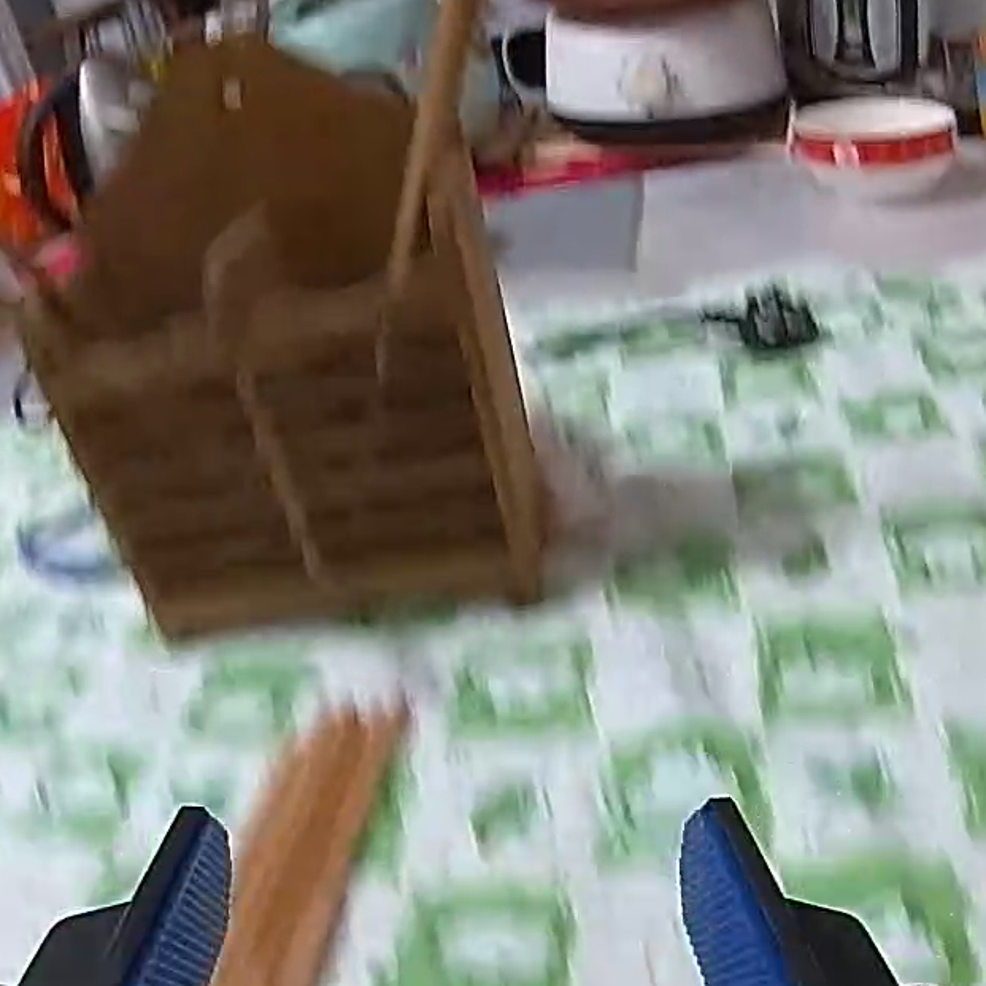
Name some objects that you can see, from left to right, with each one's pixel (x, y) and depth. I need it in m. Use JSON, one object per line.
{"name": "brown wicker basket", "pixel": [270, 413], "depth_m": 0.295}
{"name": "red and white bowl", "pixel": [882, 148], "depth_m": 0.558}

